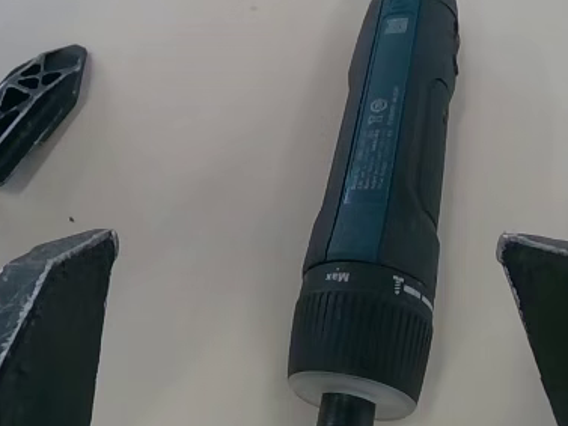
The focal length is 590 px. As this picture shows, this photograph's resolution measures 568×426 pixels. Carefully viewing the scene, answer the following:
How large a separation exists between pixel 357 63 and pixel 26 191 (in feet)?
0.412

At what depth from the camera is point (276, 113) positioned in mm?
222

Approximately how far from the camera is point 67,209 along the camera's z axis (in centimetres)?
20.4

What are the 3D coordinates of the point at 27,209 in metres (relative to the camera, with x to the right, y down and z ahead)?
(-0.089, -0.001, 0.204)

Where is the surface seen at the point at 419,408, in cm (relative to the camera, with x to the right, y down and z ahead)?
(3.8, 5.5, 16.9)

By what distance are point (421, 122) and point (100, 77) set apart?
129 millimetres

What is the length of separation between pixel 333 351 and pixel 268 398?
0.036 metres

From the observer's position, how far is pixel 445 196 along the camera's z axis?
7.98 inches

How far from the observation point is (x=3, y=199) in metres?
0.206

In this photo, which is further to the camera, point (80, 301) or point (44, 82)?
point (44, 82)

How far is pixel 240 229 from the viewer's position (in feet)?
0.652

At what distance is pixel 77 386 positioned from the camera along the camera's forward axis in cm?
8.2

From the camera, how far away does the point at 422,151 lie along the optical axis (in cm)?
17.5

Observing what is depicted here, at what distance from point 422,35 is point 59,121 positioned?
135 mm

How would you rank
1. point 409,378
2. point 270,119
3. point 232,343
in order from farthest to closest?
point 270,119
point 232,343
point 409,378

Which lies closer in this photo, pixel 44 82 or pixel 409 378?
pixel 409 378

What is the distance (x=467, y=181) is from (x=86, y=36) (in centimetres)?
16.4

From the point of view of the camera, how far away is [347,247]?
158 millimetres

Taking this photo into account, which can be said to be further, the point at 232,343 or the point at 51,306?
the point at 232,343

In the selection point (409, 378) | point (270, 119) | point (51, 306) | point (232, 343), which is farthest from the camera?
point (270, 119)

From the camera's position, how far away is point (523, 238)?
9.9 cm

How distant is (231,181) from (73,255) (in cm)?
13.1

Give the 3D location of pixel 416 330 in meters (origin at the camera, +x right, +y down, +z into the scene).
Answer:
(0.033, 0.029, 0.149)
